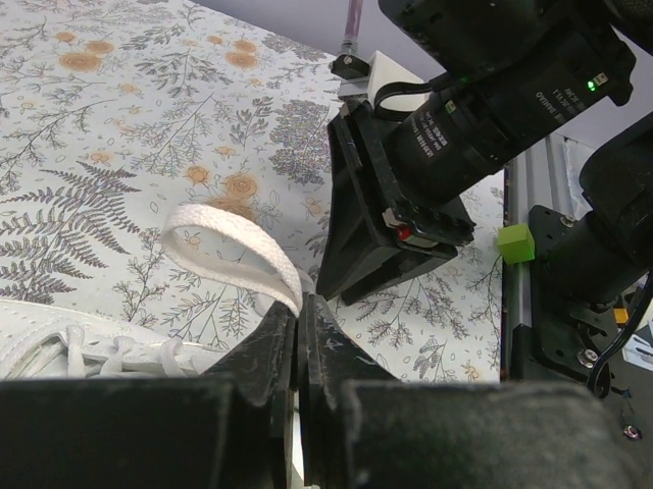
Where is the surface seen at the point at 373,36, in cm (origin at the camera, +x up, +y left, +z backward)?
(27.9, -6.3, -59.0)

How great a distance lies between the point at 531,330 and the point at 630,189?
124 mm

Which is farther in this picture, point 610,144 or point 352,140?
point 610,144

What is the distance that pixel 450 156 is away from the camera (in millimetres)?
239

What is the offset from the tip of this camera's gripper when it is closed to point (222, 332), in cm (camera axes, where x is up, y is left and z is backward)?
(-3.7, 5.9, -13.3)

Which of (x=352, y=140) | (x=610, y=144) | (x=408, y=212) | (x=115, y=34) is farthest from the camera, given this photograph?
(x=115, y=34)

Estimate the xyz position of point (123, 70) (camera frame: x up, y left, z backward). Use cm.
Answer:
(18.6, 21.7, -46.0)

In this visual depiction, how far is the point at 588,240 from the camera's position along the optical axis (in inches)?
13.77

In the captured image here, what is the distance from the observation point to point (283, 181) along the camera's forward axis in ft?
1.319

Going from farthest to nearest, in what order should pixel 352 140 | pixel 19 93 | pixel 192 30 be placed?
pixel 192 30, pixel 19 93, pixel 352 140

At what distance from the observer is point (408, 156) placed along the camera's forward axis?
0.252m

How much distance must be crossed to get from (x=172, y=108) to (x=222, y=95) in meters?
0.063

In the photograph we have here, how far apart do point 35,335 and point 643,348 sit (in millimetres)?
436

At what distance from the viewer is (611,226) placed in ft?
1.061

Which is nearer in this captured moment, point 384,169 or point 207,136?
point 384,169

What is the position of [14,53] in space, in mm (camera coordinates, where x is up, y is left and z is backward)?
(195, 317, -431)

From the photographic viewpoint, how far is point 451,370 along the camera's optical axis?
310mm

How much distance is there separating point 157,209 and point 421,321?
22.2 cm

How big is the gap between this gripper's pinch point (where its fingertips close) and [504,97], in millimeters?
148

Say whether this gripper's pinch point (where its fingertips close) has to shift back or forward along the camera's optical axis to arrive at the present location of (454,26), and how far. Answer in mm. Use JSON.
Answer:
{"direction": "forward", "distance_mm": 32}

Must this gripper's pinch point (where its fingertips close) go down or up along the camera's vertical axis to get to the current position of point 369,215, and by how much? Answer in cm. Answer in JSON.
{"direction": "up", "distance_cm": 3.7}

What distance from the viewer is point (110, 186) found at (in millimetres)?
342

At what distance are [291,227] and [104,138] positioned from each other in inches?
7.34

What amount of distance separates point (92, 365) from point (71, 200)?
199 millimetres

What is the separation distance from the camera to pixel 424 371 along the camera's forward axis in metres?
0.303

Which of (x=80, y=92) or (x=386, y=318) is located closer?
(x=386, y=318)

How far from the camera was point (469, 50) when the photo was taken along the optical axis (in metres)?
0.189
